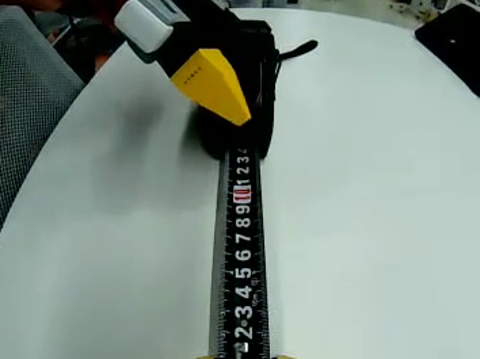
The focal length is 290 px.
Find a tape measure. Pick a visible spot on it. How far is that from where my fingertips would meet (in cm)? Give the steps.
Where the fingertips would meet: pixel (253, 347), depth ≈ 12.5 cm
Tape measure: pixel (240, 278), depth ≈ 12.9 cm
Forward = object depth − fingertip depth = 12.9 − 12.5 = 0.4 cm
Right of the fingertips ≈ -0.6 cm
Down from the fingertips ≈ -3.3 cm
Distance = √(forward² + right² + down²) = √(0.4² + (-0.6)² + (-3.3)²) = 3.4 cm
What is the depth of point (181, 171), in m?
0.200
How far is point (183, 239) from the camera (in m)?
0.169
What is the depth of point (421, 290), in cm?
14.8
